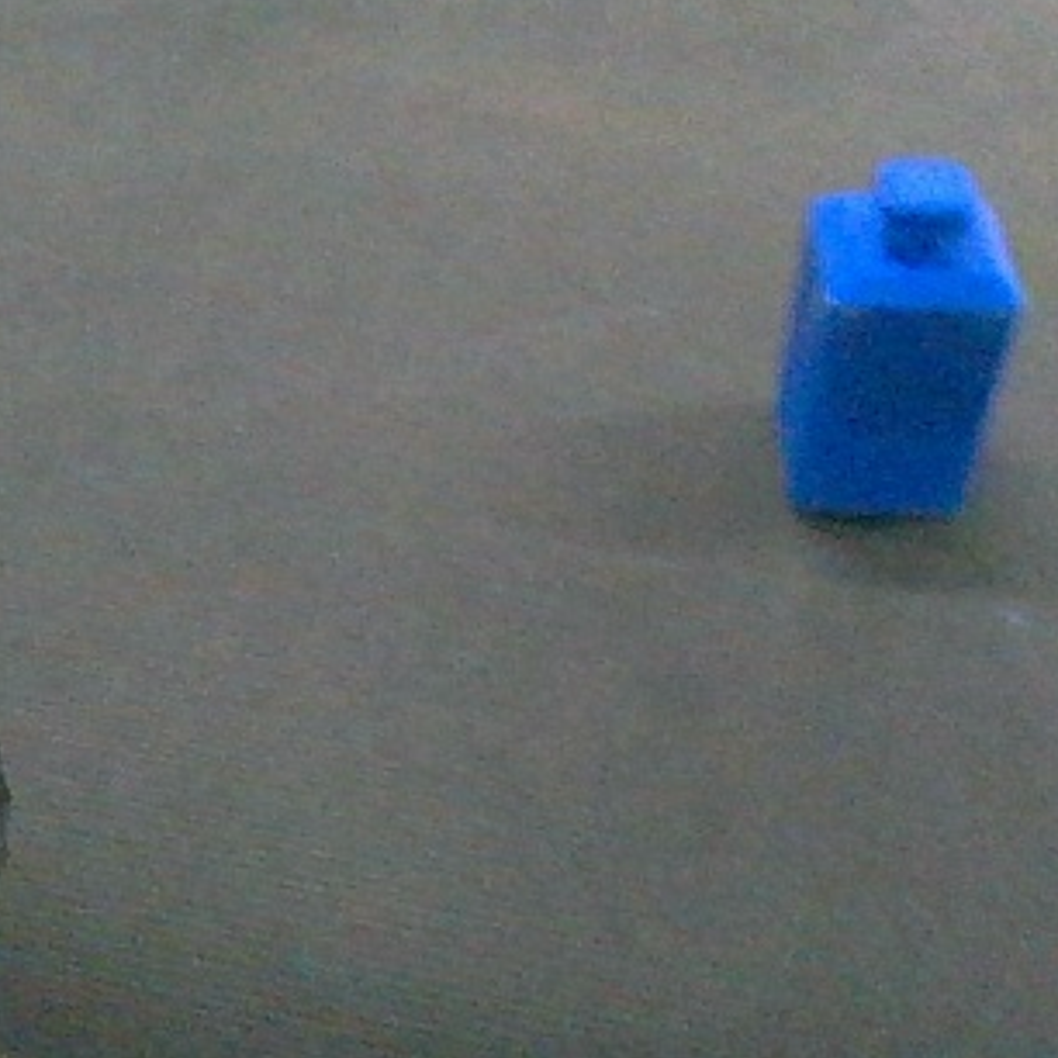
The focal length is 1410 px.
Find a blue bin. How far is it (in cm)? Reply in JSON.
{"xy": [907, 288], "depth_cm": 33.4}
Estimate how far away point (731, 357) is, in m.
0.432
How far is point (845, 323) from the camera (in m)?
0.336
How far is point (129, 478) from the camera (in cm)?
40.4
